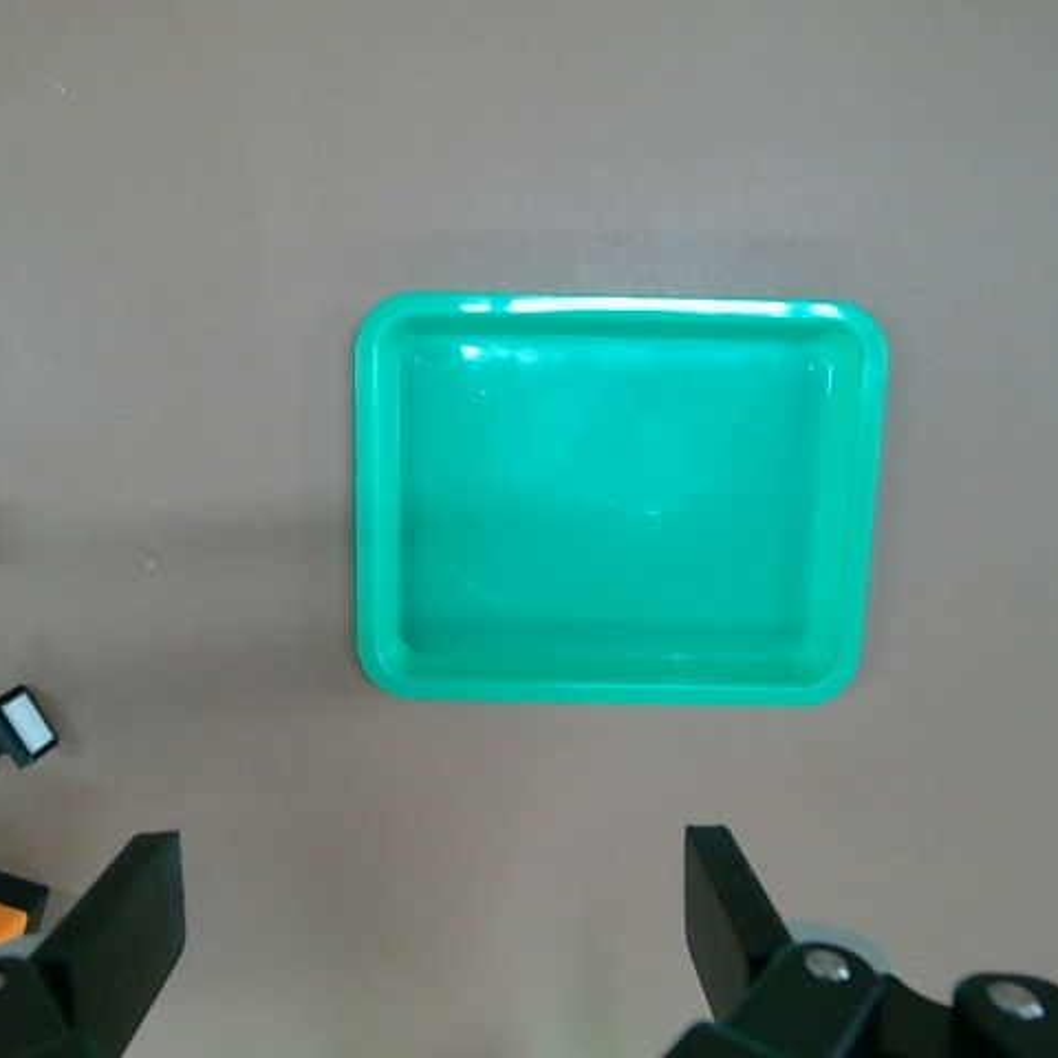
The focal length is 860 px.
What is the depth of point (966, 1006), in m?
0.095
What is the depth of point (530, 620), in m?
0.589
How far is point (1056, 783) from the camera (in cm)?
60.4
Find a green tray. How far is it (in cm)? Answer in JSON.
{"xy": [620, 490], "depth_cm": 57.3}
